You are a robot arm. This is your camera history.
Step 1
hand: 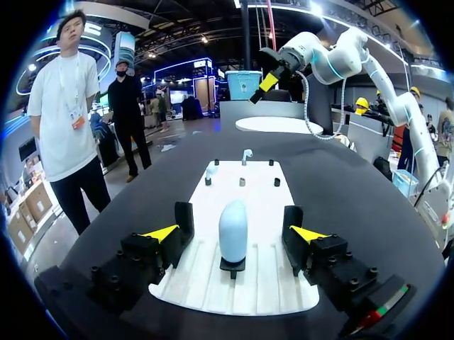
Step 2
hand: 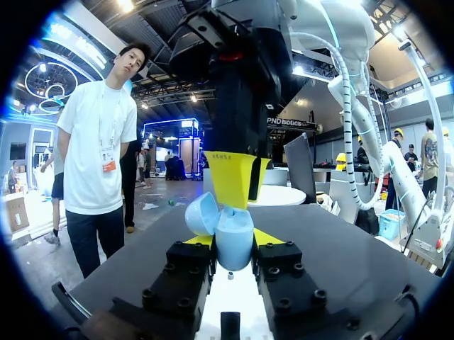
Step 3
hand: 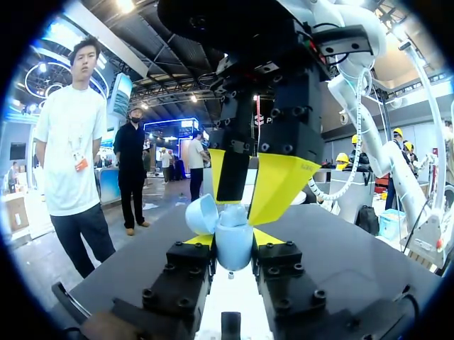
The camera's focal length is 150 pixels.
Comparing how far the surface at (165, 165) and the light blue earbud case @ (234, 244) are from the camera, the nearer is the light blue earbud case @ (234, 244).
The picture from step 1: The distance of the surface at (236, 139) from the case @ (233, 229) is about 18.1 inches.
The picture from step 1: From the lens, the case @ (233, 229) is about 4.0 inches away.
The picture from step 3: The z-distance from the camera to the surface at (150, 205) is 100.3 inches.
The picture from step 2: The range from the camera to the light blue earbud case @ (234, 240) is 3.4 inches.
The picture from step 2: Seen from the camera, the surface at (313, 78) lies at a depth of 108.2 inches.
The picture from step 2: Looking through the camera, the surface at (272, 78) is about 3.4 inches away.
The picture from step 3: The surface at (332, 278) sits 6.6 inches from the camera.
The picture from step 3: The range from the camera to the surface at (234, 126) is 3.7 inches.
